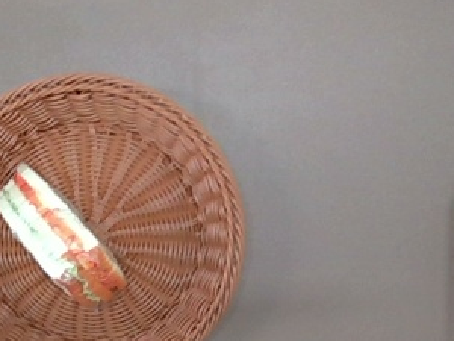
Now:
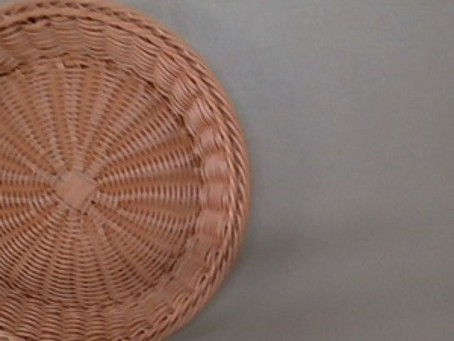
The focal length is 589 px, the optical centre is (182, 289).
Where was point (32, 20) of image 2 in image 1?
[78, 92]
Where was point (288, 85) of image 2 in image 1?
[283, 173]
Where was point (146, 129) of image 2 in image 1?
[158, 194]
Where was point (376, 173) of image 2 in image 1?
[348, 255]
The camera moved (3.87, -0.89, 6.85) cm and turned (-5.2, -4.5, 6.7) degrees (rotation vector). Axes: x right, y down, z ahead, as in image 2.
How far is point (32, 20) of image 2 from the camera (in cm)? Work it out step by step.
In image 1: (78, 92)
Lens distortion: small
With the camera's turn undone = (78, 92) rotated by (5.2, 4.5, -6.7) degrees = (97, 45)
Shift in x = 97 - 32 = 65 px
Pixels from centre = 97 - 182 = -85 px
Depth = (focal length * move right - pixels from centre * move ahead) / shift = (589 * 3.87 - (-85) * 6.85) / 65 = (2279.43 - (-582.25)) / 65 = 2861.68 / 65 = 44.0 cm
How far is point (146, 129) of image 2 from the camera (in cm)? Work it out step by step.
In image 1: (158, 194)
Lens distortion: small
With the camera's turn undone = (158, 194) rotated by (5.2, 4.5, -6.7) degrees = (190, 139)
Shift in x = 190 - 146 = 44 px
Pixels from centre = 190 - 182 = 8 px
Depth = (focal length * move right - pixels from centre * move ahead) / shift = (589 * 3.87 - 8 * 6.85) / 44 = (2279.43 - 54.8) / 44 = 2224.63 / 44 = 50.6 cm
